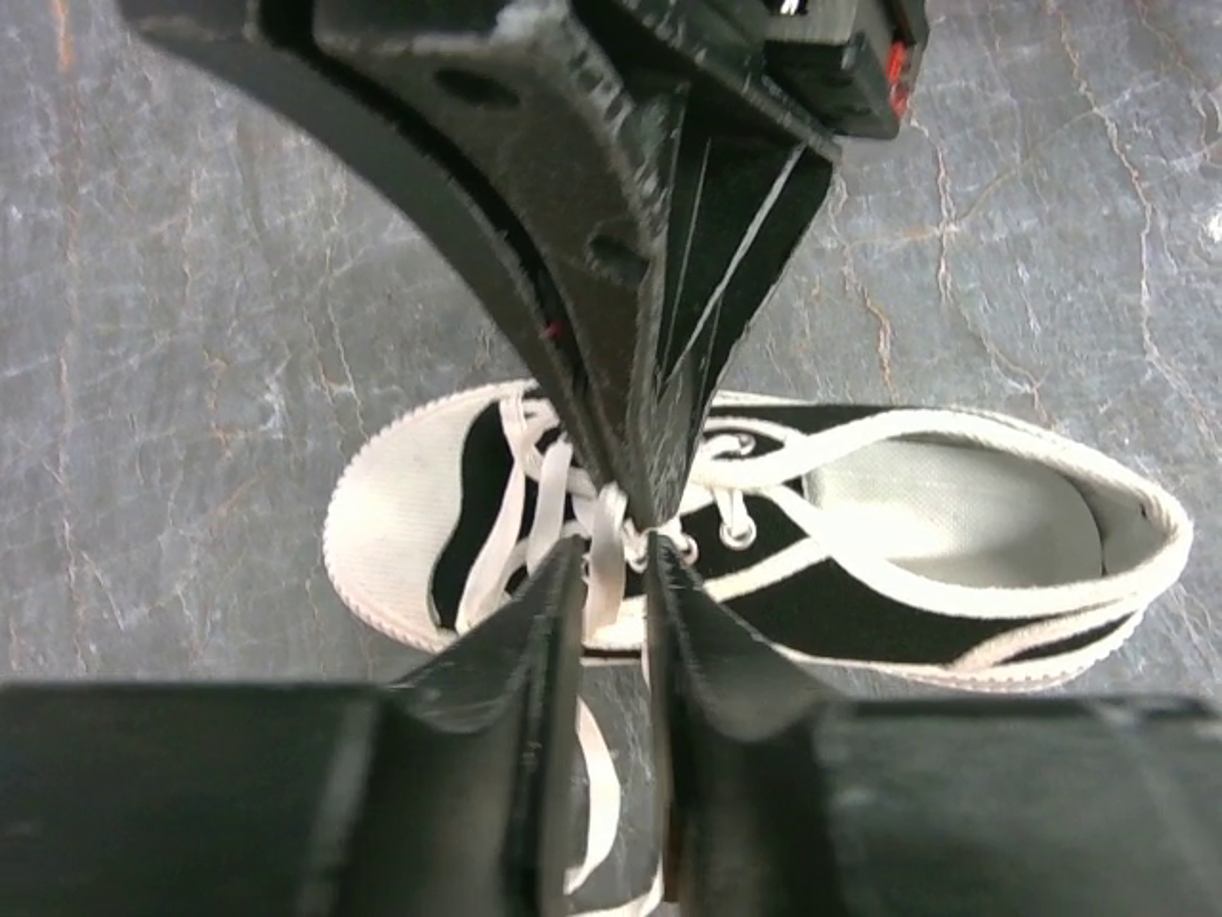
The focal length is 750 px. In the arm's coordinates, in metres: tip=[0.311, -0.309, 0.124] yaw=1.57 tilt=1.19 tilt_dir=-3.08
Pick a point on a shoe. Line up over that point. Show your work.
Shoe: pixel (951, 549)
Where the gripper would land: (646, 590)
Offset right in the picture: about 0.086 m
Offset up in the picture: about 0.013 m
Picture right, in the arm's axes = (cos(yaw), sin(yaw)) = (cos(1.57), sin(1.57)) = (0.001, 1.000)
Picture up, in the arm's axes = (-sin(yaw), cos(yaw)) = (-1.000, 0.001)
Move = offset right * picture right + offset up * picture up = 0.086 * (0.001, 1.000) + 0.013 * (-1.000, 0.001) = (-0.013, 0.086) m
Goal = tip + move = (0.311, -0.309) + (-0.013, 0.086) = (0.298, -0.223) m
Distance to move = sqrt((-0.013)^2 + 0.086^2) = 0.087 m
Lined up already (within 0.02 m)? 0.087 >= 0.02, so no
